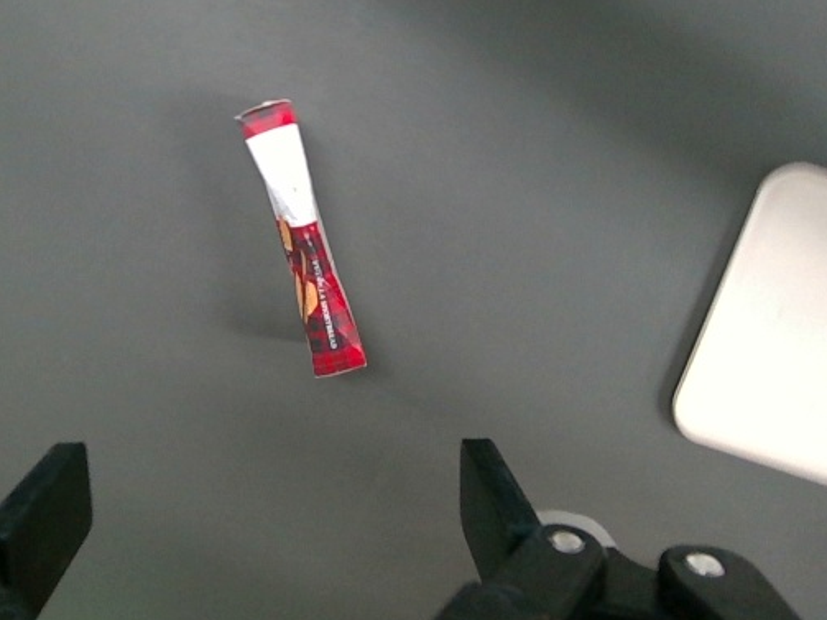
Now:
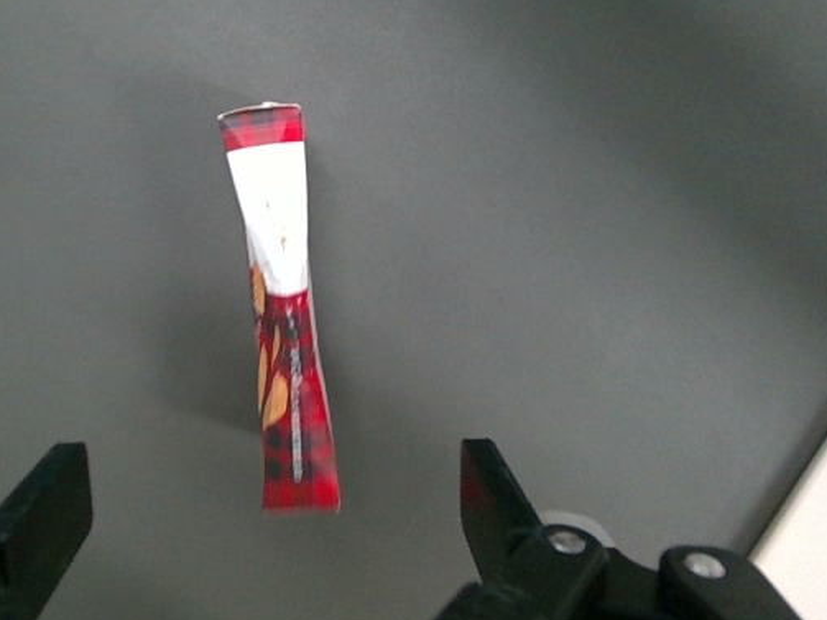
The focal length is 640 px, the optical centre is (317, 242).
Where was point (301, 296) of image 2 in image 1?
[313, 225]
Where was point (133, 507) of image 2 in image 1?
[225, 410]
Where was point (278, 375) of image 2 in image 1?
[308, 283]
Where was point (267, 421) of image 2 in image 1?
[307, 316]
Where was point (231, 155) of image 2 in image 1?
[249, 141]
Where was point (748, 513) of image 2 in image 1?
[677, 337]
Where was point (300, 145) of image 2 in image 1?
[294, 125]
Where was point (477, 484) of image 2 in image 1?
on the gripper
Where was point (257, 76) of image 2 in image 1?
[256, 83]
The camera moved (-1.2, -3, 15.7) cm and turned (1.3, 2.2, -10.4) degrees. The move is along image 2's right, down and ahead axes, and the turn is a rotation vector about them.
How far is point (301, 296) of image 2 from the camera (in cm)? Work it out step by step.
In image 1: (313, 225)
Lens distortion: small
With the camera's turn undone = (313, 225) rotated by (-1.3, -2.2, 10.4) degrees = (290, 237)
Disparity in y = 237 - 296 = -59 px
Pixels from centre = 237 - 242 = -5 px
Depth = (focal length × move down - pixels from centre × move ahead) / disparity = (640 × (-3) - (-5) × 15.7) / (-59) = (-1920 - (-78.5)) / (-59) = -1841.5 / (-59) = 31.2 cm
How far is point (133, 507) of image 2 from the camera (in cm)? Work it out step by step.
In image 1: (225, 410)
Lens distortion: small
With the camera's turn undone = (225, 410) rotated by (-1.3, -2.2, 10.4) degrees = (169, 405)
Disparity in y = 405 - 507 = -102 px
Pixels from centre = 405 - 242 = 163 px
Depth = (focal length × move down - pixels from centre × move ahead) / disparity = (640 × (-3) - 163 × 15.7) / (-102) = (-1920 - 2559.1) / (-102) = -4479.1 / (-102) = 43.9 cm
